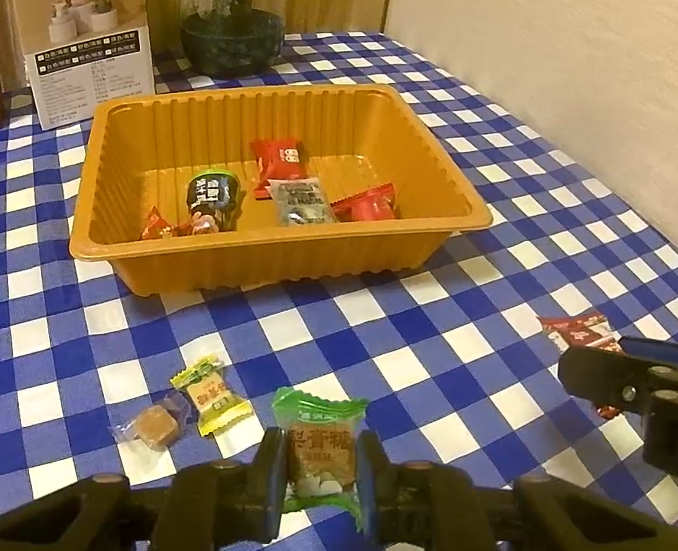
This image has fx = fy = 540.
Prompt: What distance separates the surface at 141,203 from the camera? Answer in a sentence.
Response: The distance between the lens and the surface at 141,203 is 42.4cm.

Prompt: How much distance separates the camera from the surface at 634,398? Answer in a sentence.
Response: By my estimate, the surface at 634,398 is 15.0cm from the camera.

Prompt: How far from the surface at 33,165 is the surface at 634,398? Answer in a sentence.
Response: Between the surface at 634,398 and the surface at 33,165, the distance is 51.4cm.

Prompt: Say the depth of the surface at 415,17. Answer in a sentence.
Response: Measured from the camera, the surface at 415,17 is 73.5cm away.

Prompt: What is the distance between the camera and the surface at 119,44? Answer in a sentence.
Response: The camera is separated from the surface at 119,44 by 48.3cm.

